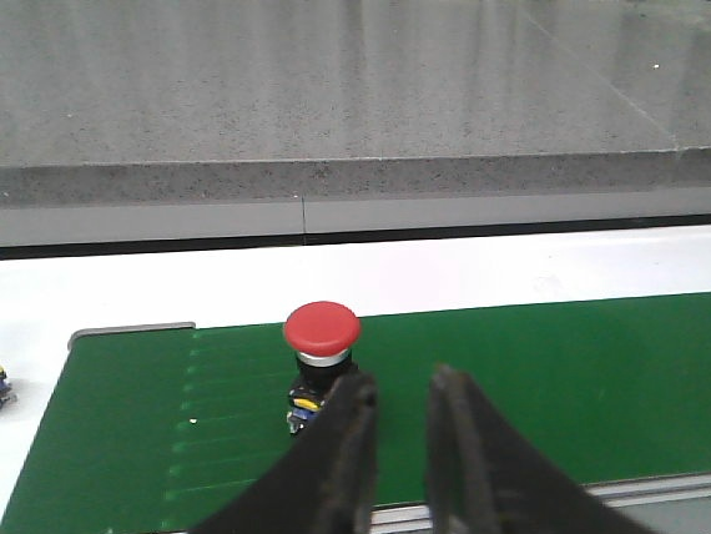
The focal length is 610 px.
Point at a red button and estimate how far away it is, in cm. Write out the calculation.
Location: (319, 330)
Endpoints: (283, 328), (359, 328)
Apparent size = 359 - 283 = 76 px
Real size ≈ 4.1 cm
Distance from the camera = focal length × real size / apparent size = 610 × 4.1 / 76 = 32.9 cm
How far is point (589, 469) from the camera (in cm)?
33.3
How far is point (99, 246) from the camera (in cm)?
59.7
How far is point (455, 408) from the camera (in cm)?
9.9
